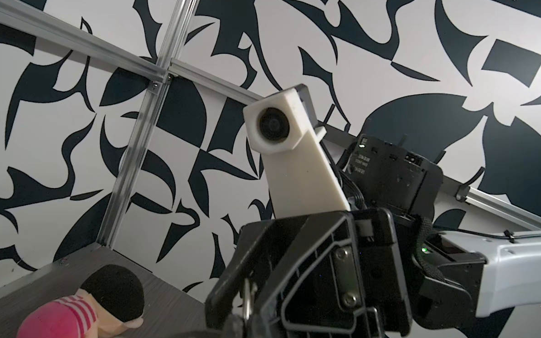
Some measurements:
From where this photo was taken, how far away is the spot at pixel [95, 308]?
Depth: 0.453 meters.
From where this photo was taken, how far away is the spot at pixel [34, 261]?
Depth: 0.565 meters.
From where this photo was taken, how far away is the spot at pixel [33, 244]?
Depth: 0.546 meters.
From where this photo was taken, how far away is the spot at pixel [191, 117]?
Depth: 0.740 meters.
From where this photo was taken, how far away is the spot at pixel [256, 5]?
Depth: 0.704 meters.
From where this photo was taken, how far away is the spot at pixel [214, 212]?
Depth: 0.750 meters.
